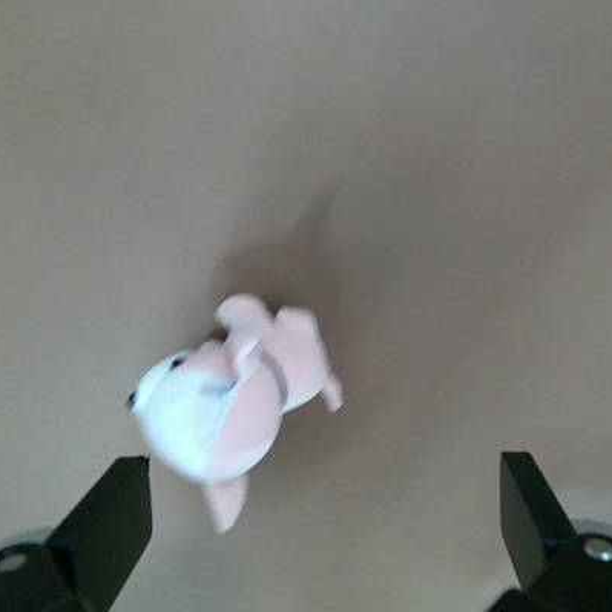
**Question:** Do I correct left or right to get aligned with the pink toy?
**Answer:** It's left for the pink toy.

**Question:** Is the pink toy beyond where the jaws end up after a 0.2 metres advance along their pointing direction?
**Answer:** Yes.

